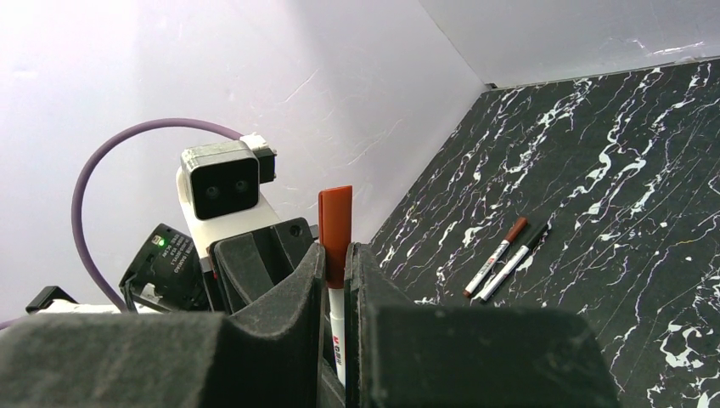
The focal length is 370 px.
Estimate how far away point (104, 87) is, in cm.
62.6
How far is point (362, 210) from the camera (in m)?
0.848
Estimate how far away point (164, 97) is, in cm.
66.1
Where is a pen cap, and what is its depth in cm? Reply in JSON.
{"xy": [336, 197], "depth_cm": 14.1}
